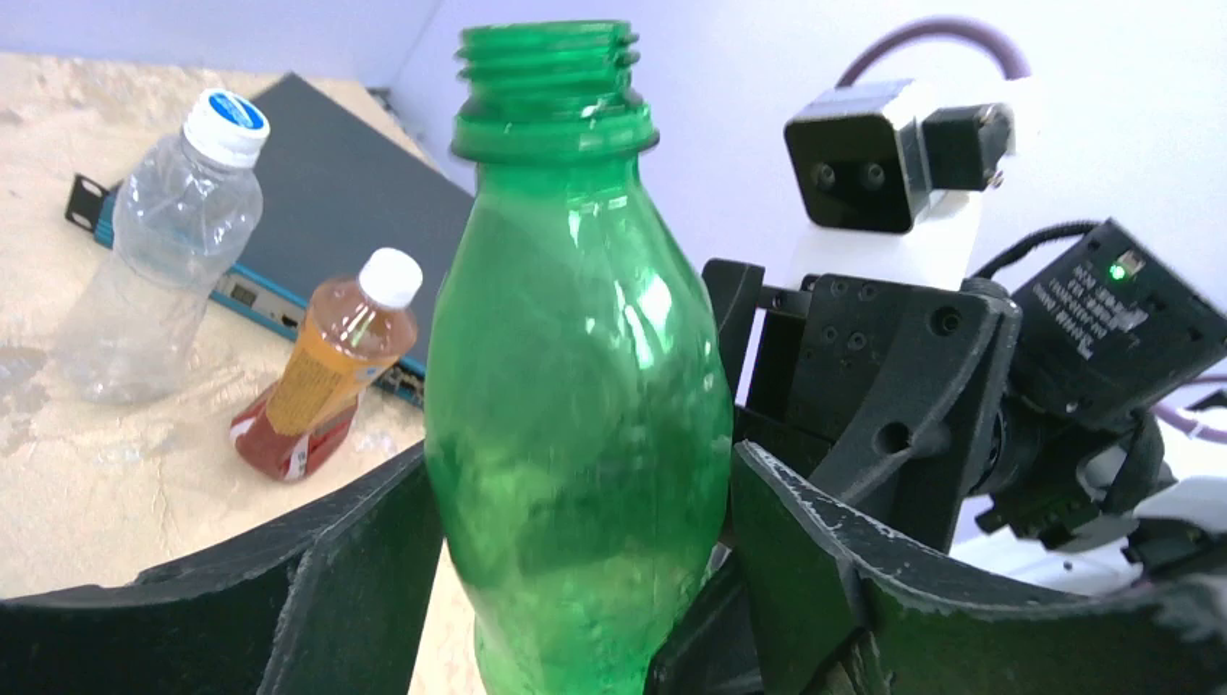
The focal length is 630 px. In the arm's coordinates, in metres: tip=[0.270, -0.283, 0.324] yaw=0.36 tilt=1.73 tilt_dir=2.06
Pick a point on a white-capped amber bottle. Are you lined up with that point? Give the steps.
White-capped amber bottle: at (321, 369)
Where the gripper would land if lowered vertically: below the picture
Gap right in the picture ~ -0.061 m
Gap up in the picture ~ 0.169 m
Picture right, in the arm's axes = (cos(yaw), sin(yaw)) = (cos(0.36), sin(0.36)) = (0.936, 0.352)
Picture up, in the arm's axes = (-sin(yaw), cos(yaw)) = (-0.352, 0.936)
Move = gap right * picture right + gap up * picture up = -0.061 * (0.936, 0.352) + 0.169 * (-0.352, 0.936) = (-0.117, 0.137) m
Target = tip + move = (0.270, -0.283) + (-0.117, 0.137) = (0.153, -0.146) m
Distance to move = sqrt((-0.117)**2 + 0.137**2) = 0.180 m
Lined up (within 0.02 m)? 0.180 >= 0.02, so no
